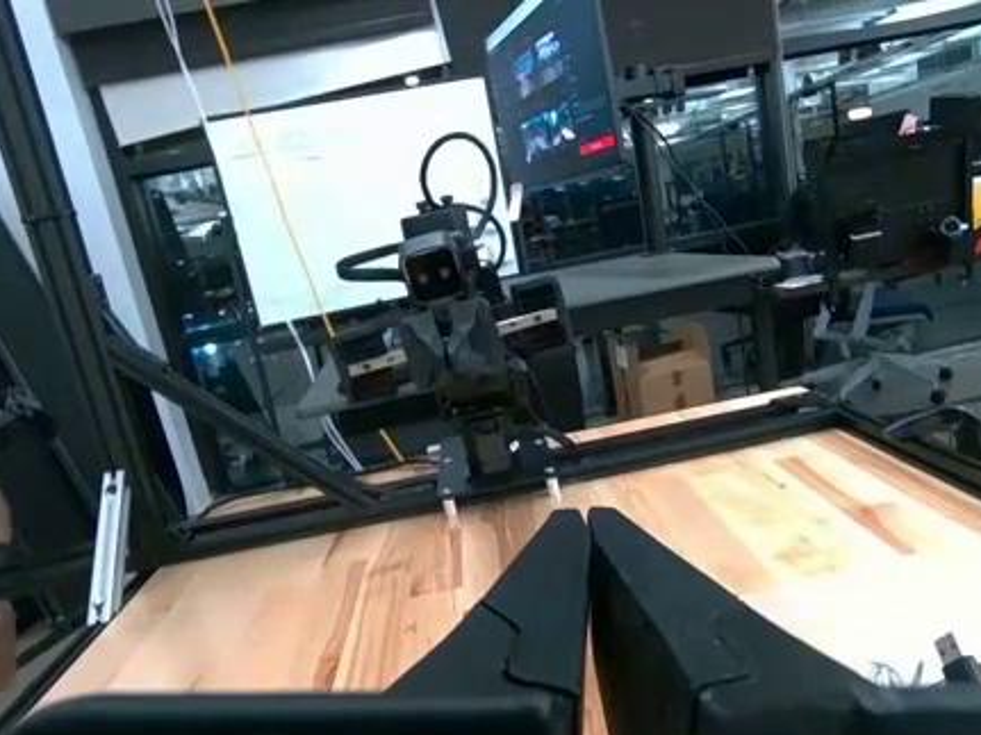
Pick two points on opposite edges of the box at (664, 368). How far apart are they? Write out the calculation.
Actual size ≈ 45.1 cm
Opposite edges: (613, 376), (708, 363)
Size in the image = √((708 - 613)² + (376 - 363)²) = 96 px
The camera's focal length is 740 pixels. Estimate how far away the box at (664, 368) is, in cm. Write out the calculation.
Distance = focal length × actual size / size in the image = 740 × 45.1 / 96 = 347.6 cm
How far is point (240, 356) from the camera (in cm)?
345.1
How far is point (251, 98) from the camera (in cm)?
322.4
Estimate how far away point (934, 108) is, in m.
2.270
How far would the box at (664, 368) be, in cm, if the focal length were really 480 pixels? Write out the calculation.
Distance = focal length × actual size / size in the image = 480 × 45.1 / 96 = 225.5 cm
